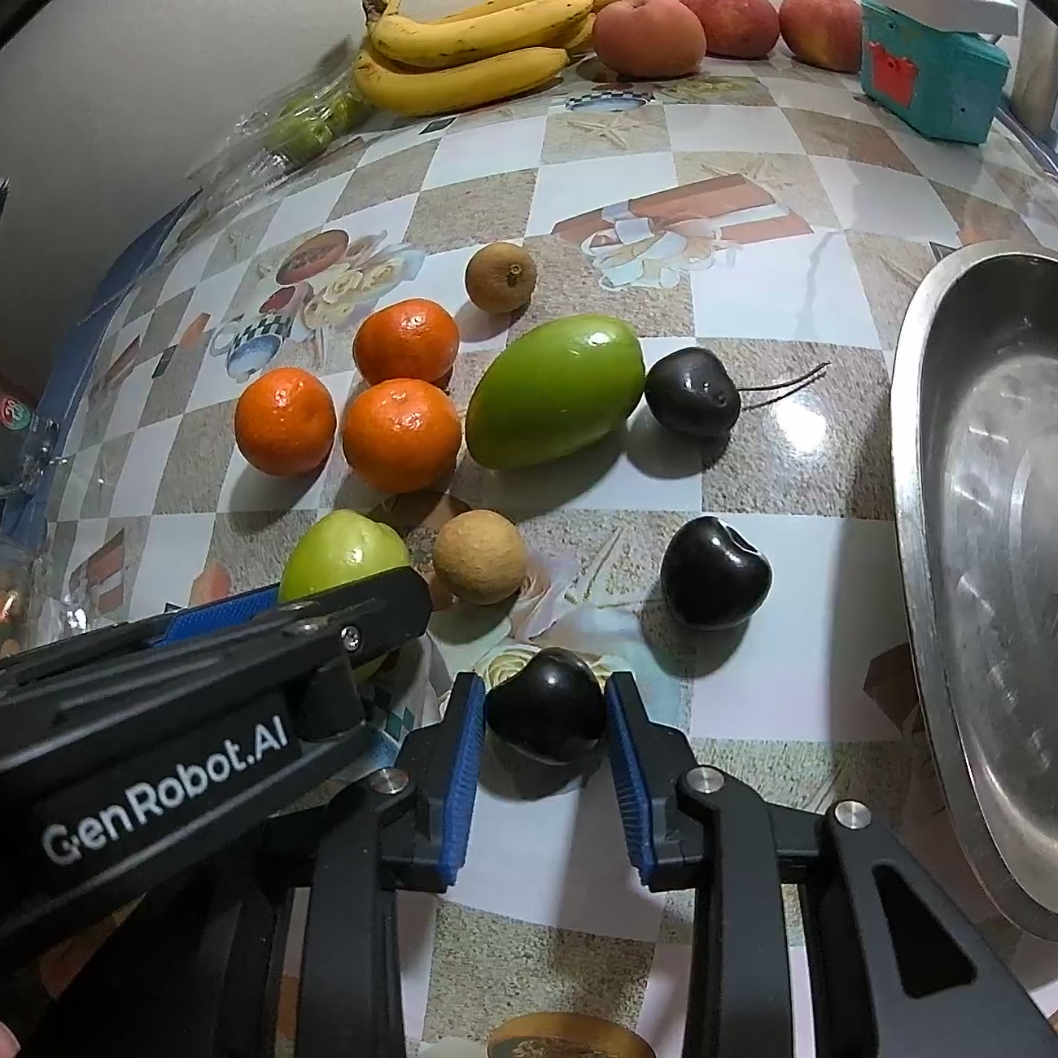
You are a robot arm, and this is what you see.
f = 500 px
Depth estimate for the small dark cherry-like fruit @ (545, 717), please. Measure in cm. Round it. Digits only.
11

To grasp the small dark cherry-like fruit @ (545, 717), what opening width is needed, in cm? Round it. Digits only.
3

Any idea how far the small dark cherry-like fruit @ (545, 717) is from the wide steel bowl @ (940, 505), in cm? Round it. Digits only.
13

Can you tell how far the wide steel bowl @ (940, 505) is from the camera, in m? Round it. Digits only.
0.11

